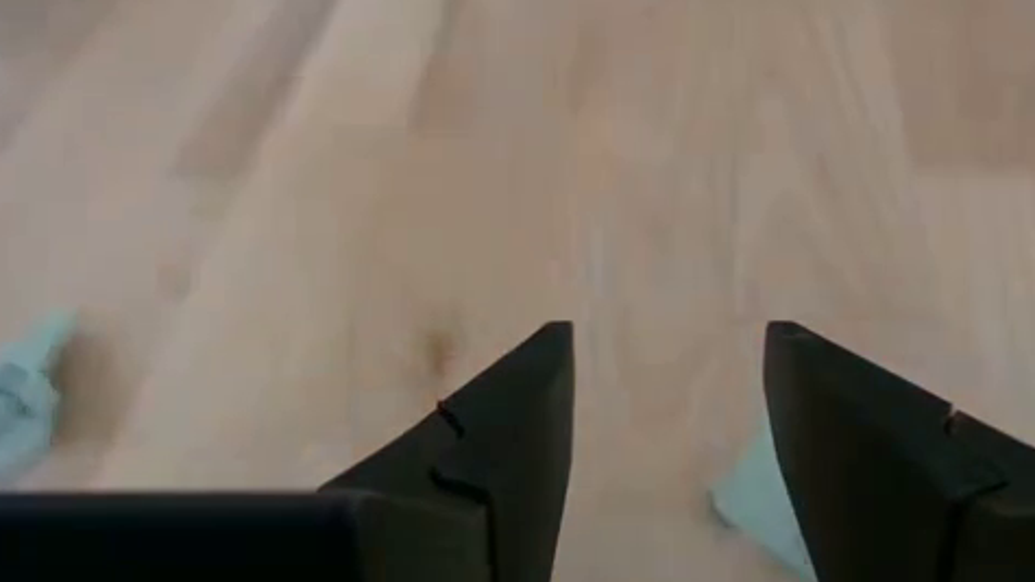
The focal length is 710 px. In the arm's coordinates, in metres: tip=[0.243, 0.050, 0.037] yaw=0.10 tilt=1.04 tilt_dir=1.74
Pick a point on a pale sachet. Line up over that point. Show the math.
Pale sachet: at (755, 485)
Spot straight below the gripper: (681, 454)
Error right in the image ~ 0.014 m
Error up in the image ~ -0.006 m
Image right, in the arm's axes = (cos(yaw), sin(yaw)) = (cos(0.10), sin(0.10)) = (0.995, 0.100)
Image up, in the arm's axes = (-sin(yaw), cos(yaw)) = (-0.100, 0.995)
Move = error right * image right + error up * image up = 0.014 * (0.995, 0.100) + (-0.006) * (-0.100, 0.995) = (0.015, -0.005) m
Goal = tip + move = (0.243, 0.050) + (0.015, -0.005) = (0.258, 0.045) m
Length of the move = sqrt(0.015**2 + (-0.005)**2) = 0.016 m
Already lined up (within 0.02 m)? 0.016 < 0.02, so yes
